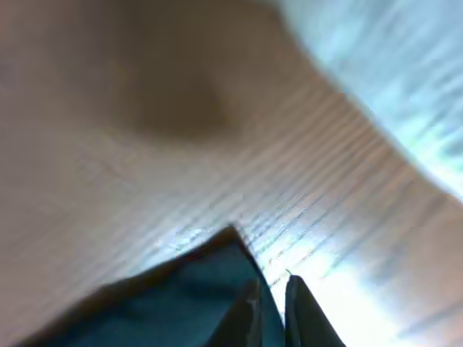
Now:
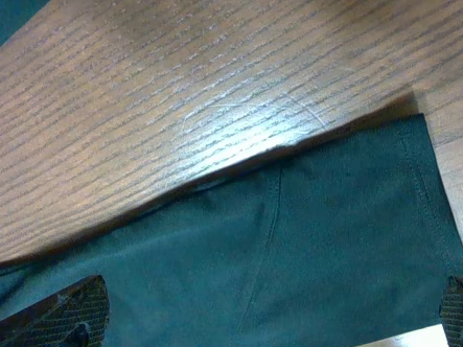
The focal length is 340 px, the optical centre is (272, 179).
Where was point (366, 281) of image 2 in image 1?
out of view
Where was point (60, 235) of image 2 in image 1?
out of view
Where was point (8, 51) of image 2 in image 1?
out of view
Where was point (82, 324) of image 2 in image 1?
on the gripper
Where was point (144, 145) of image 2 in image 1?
out of view
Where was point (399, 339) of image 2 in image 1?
out of view
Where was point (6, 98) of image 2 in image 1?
out of view
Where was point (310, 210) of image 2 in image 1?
out of view
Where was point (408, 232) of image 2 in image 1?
out of view
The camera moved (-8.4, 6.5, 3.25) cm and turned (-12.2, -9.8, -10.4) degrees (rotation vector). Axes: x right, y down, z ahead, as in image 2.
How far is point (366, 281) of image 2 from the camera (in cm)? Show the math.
Match in image 1: out of view, so can't triangulate
Depth: about 19.1 cm
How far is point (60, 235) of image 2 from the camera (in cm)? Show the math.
Match in image 1: out of view, so can't triangulate
Depth: about 19.4 cm
